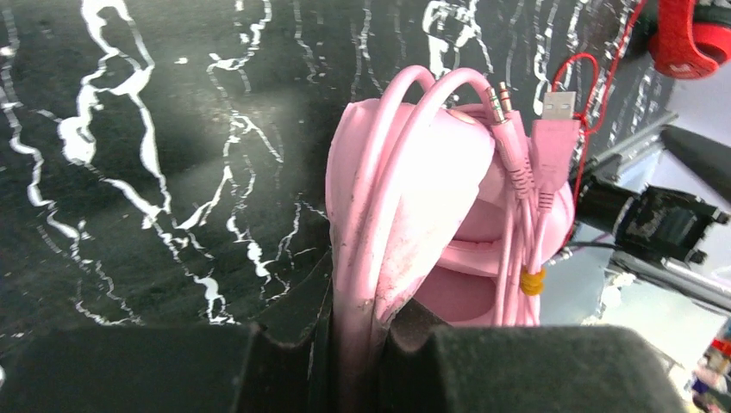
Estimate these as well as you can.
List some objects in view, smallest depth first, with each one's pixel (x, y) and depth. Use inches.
red plastic object: [681, 48]; 16.0 in
red cable: [587, 130]; 17.6 in

